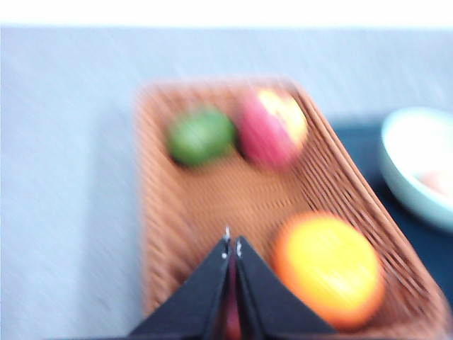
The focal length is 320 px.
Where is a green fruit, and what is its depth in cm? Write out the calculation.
Location: (200, 136)
Edge pixels: (168, 150), (231, 121)
Span in pixels = √((231 - 168)² + (150 - 121)²) = 69 px
True span ≈ 7.5 cm
Distance from the camera = focal length × true span / span in pixels = 320 × 7.5 / 69 = 34.8 cm
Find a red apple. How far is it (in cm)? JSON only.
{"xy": [273, 127], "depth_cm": 32.2}
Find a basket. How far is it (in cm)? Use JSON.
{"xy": [204, 205], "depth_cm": 32.8}
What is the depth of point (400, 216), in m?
0.35
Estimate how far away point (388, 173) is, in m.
0.34
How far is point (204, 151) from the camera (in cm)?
32.5
